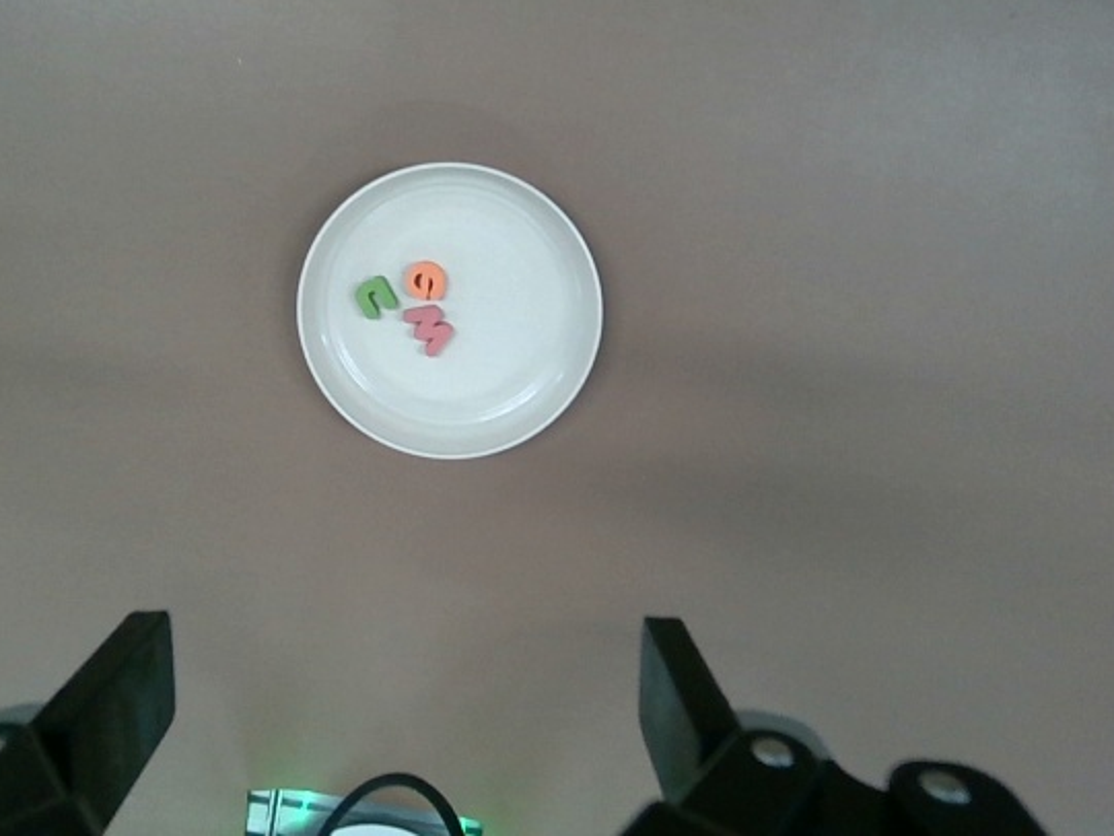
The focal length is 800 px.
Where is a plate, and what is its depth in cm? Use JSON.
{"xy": [517, 299], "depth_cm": 53.7}
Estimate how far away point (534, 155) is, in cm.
51.5
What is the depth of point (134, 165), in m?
0.520
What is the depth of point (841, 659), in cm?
61.1
